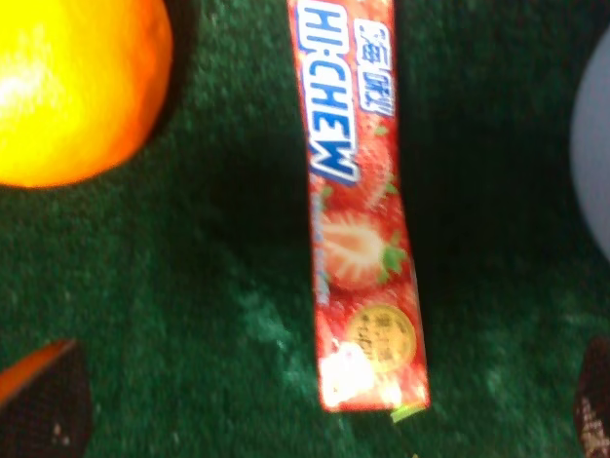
| z offset pixel (242,15) from pixel (330,323) | 25 mm |
| Hi-Chew strawberry pack position in the image | (357,212) |
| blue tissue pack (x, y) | not found |
